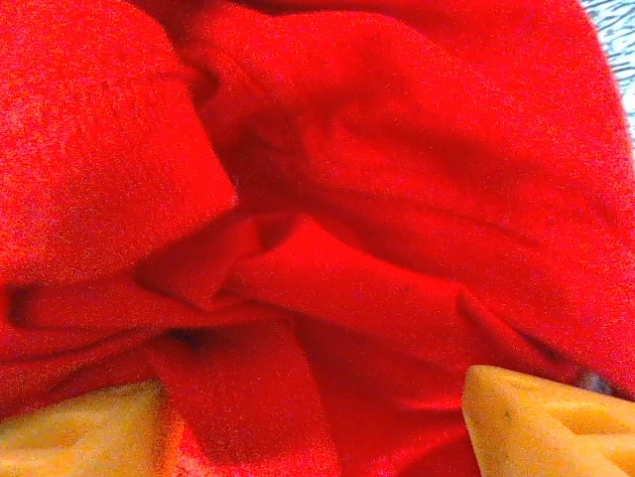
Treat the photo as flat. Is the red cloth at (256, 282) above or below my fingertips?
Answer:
In the photo, the red cloth at (256, 282) is above the fingertips.
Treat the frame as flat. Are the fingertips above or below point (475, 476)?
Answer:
The fingertips appear above point (475, 476) in the frame.
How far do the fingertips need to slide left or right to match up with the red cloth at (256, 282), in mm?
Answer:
14 mm left to line up with the red cloth at (256, 282).
